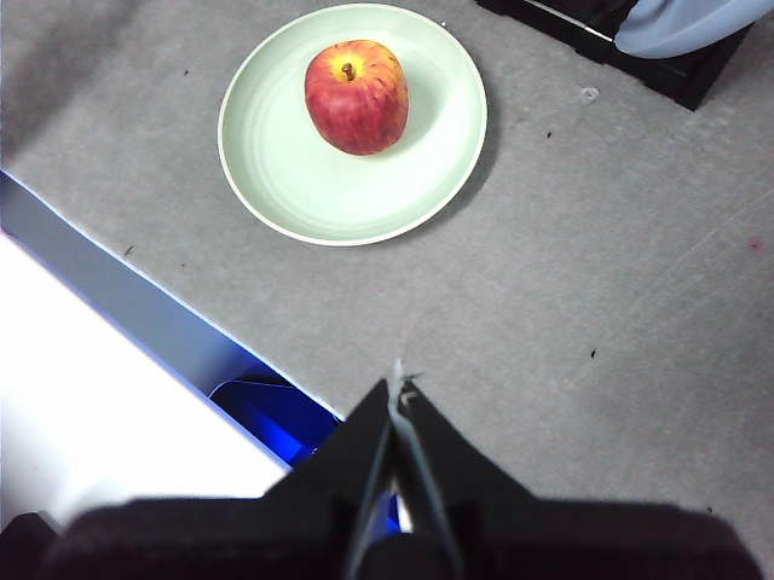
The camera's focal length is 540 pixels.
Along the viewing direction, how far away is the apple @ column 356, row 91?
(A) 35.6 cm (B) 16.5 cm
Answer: (A)
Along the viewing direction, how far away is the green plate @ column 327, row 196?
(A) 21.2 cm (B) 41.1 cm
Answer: (B)
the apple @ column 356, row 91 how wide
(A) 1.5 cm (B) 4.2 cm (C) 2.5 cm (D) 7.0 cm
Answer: (D)
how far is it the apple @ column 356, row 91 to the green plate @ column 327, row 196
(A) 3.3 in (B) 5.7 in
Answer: (A)
